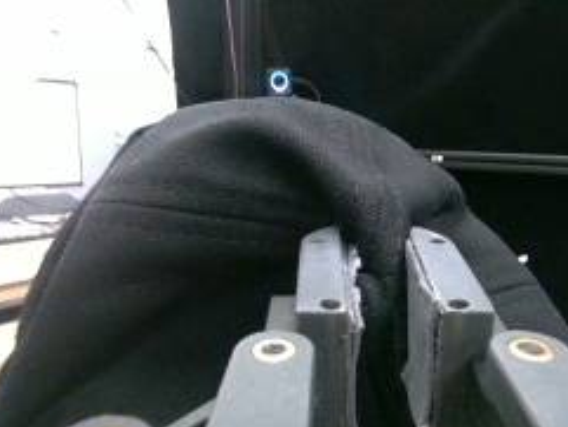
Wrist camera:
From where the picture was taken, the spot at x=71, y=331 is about 137 millimeters away.
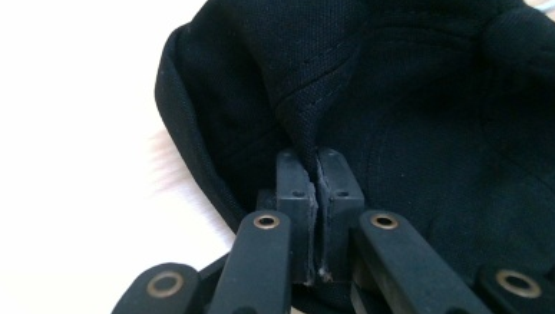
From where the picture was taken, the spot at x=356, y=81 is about 149 millimeters away.
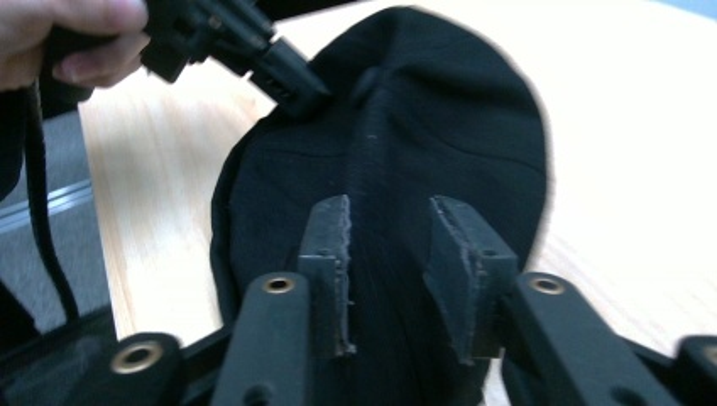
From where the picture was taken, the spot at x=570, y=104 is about 297 millimeters away.
